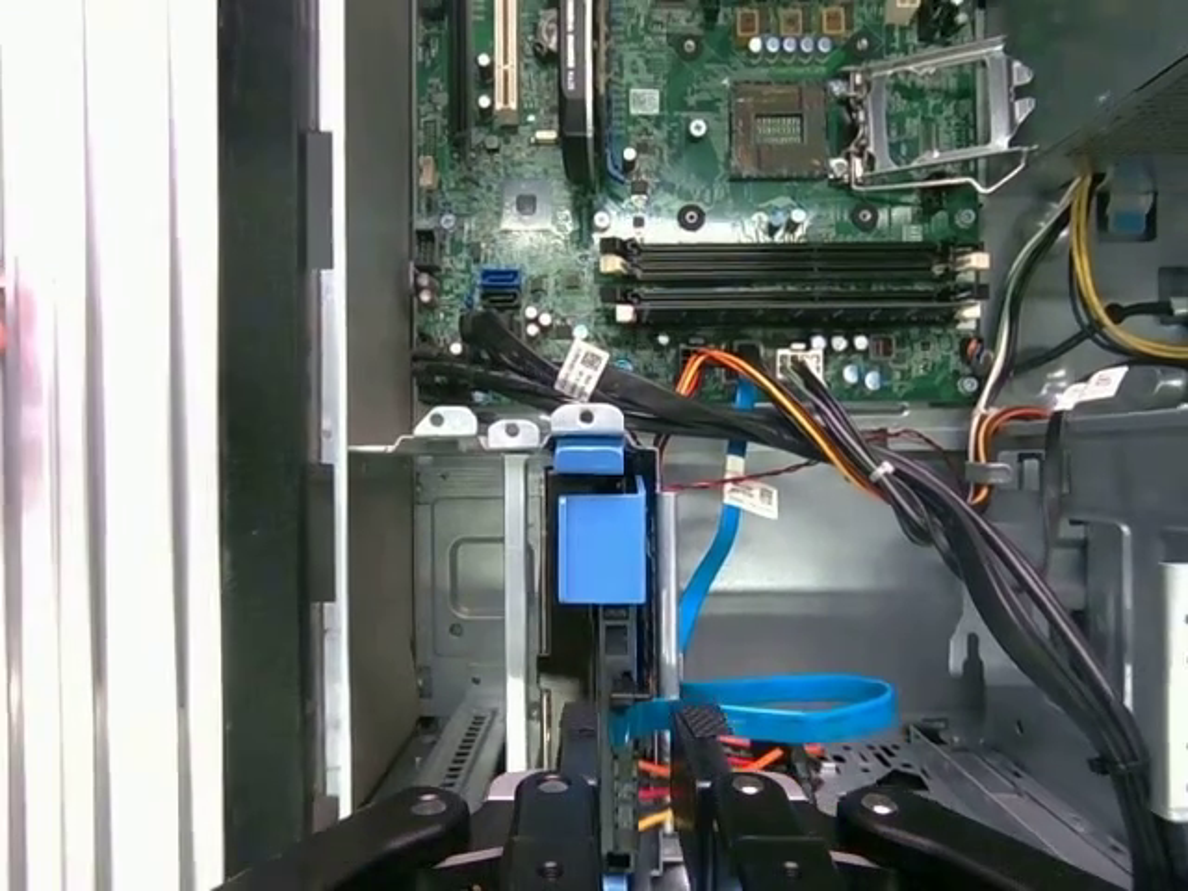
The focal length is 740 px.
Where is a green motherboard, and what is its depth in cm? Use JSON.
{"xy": [719, 138], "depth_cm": 32.0}
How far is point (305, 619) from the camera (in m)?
0.165
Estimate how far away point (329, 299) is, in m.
0.169
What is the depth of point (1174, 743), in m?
0.172
